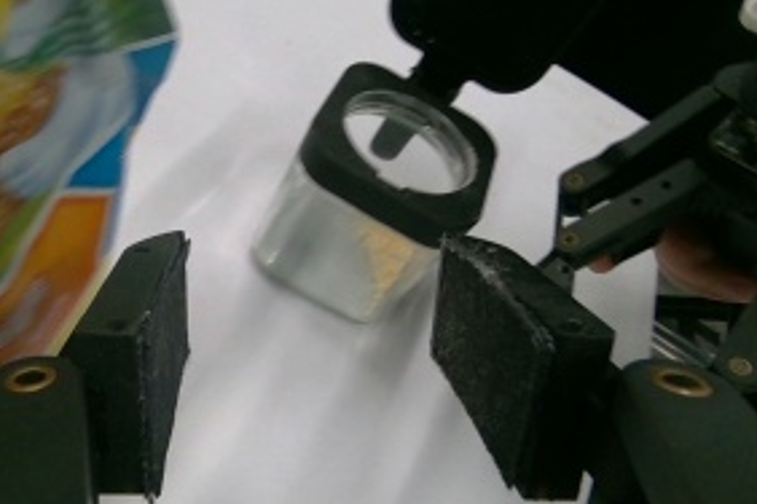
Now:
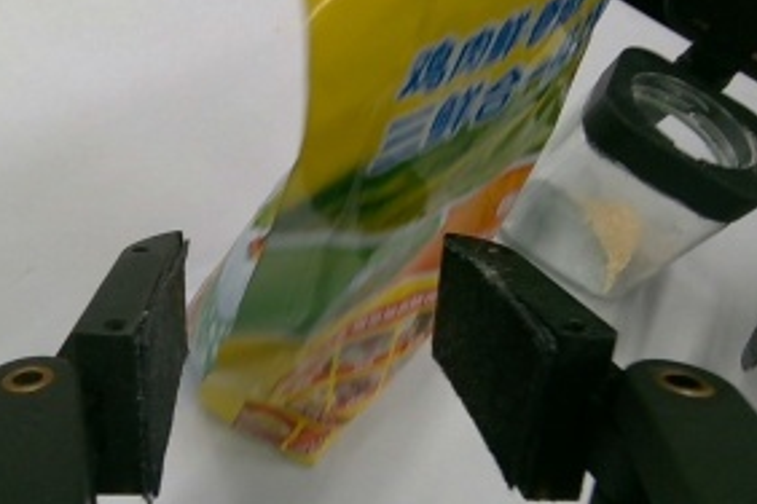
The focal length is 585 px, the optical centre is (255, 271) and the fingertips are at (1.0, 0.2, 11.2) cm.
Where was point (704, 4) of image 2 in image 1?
[426, 15]
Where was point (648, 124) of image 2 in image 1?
[353, 156]
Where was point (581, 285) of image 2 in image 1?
[339, 310]
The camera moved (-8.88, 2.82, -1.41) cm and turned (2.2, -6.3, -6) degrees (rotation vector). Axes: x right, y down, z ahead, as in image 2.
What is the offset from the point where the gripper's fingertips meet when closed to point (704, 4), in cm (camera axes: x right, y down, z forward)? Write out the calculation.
Match in image 1: (426, 15)
Lens distortion: small
Corrected for the turn = (426, 15) rotated by (-2.2, 6.3, 6) degrees = (521, 54)
Disparity in x = 521 - 704 = -183 px
Pixels from centre = 521 - 255 = 266 px
Depth = (focal length * move right - pixels from centre * move ahead) / disparity = (585 * (-8.88) - 266 * (-1.41)) / (-183) = (-5194.8 - (-375.06)) / (-183) = -4819.74 / (-183) = 26.3 cm
Right of the camera ~ 20.4 cm
Down from the camera ~ -12.2 cm
Offset = (right, down, depth) - fingertips = (20.4, -12.2, 26.3) - (1.0, 0.2, 11.2) = (19.4, -12.4, 15.1) cm
Would the fingertips close on that exact spot? no
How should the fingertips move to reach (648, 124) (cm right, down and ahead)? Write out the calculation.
Match in image 1: (353, 156)
Lens distortion: small
Corrected for the turn = (353, 156) rotated by (-2.2, 6.3, 6) degrees = (430, 191)
Disparity in x = 430 - 648 = -218 px
Pixels from centre = 430 - 255 = 175 px
Depth = (focal length * move right - pixels from centre * move ahead) / disparity = (585 * (-8.88) - 175 * (-1.41)) / (-218) = (-5194.8 - (-246.75)) / (-218) = -4948.05 / (-218) = 22.7 cm
Right of the camera ~ 15.4 cm
Down from the camera ~ -5.8 cm
Offset = (right, down, depth) - fingertips = (15.4, -5.8, 22.7) - (1.0, 0.2, 11.2) = (14.4, -6.0, 11.5) cm
Would the fingertips close on that exact spot? no
